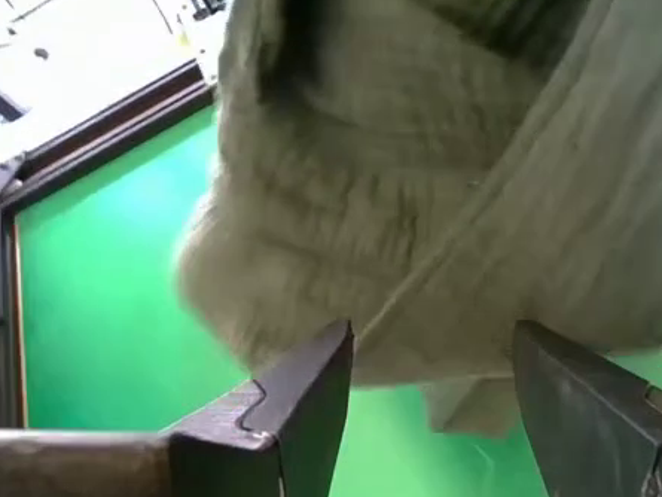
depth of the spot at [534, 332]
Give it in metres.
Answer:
0.090 metres
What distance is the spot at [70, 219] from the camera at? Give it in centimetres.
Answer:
57.4 centimetres
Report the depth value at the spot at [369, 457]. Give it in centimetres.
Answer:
33.8 centimetres
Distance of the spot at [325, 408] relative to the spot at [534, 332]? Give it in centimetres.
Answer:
4.4 centimetres
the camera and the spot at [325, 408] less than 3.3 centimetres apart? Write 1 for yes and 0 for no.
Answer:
0
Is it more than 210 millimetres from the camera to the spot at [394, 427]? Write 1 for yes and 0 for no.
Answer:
1
